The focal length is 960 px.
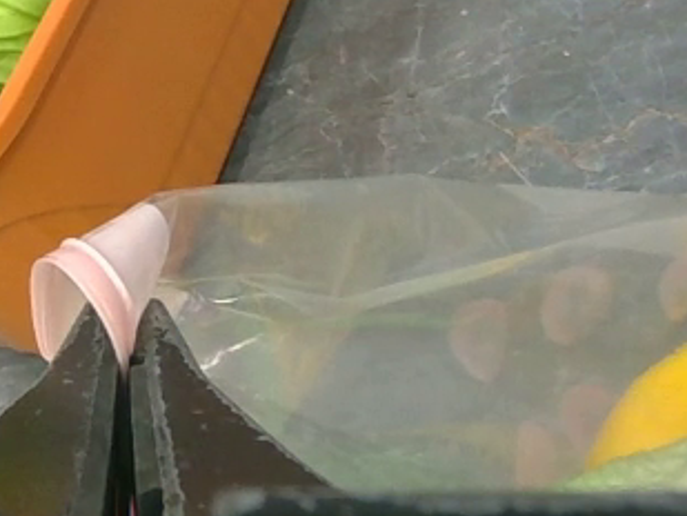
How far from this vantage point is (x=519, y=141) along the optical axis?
0.45 metres

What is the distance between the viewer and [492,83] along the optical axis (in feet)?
1.55

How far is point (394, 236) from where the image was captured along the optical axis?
0.46 m

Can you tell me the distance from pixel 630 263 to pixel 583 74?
0.09 metres

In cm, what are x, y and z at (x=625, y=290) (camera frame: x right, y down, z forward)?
(10.7, 1.2, 41.0)

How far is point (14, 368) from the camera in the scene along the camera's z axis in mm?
506

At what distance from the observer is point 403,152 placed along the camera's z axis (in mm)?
472

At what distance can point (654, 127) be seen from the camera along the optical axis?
1.404 ft

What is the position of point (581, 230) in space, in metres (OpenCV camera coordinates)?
(0.094, -0.012, 0.422)

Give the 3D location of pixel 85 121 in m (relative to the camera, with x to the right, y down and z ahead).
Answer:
(-0.105, -0.056, 0.381)

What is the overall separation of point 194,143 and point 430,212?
114 mm

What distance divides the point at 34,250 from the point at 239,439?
316 millimetres

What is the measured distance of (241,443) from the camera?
0.09 m

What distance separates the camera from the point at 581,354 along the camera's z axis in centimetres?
40.6

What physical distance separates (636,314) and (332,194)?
0.474 feet

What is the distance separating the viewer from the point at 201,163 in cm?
46.7
